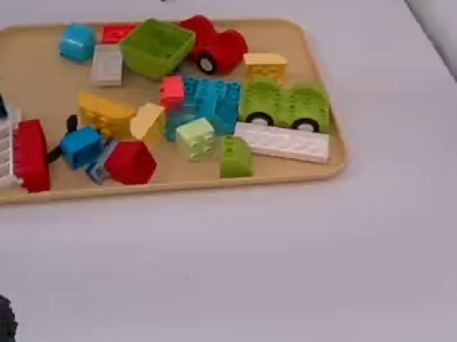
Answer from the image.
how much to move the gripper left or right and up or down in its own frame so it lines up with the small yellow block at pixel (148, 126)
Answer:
Left 118 millimeters, then down 151 millimeters.
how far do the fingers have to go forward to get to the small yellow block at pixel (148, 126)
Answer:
390 millimeters.
